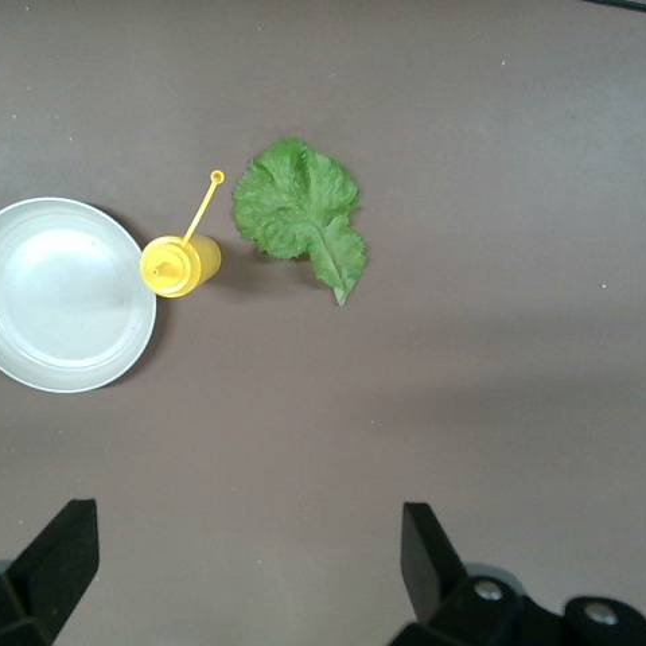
Prompt: Which should a helper touch first if told to work through the objects from left to right in this photo, the yellow squeeze bottle at (175, 265) or the leaf?
[A] the leaf [B] the yellow squeeze bottle
Response: [B] the yellow squeeze bottle

Prompt: If the arm slides the leaf to the left in the image, does that move it toward or away from the yellow squeeze bottle at (175, 265)?
[A] away from [B] toward
Response: [B] toward

